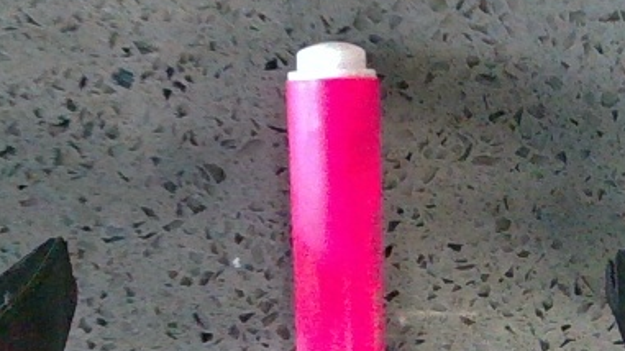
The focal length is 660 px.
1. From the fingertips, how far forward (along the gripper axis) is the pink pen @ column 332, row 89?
16 mm or so.
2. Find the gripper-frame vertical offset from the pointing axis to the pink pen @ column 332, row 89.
You'd move 21 mm up.
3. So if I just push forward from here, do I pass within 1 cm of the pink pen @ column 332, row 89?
Nope
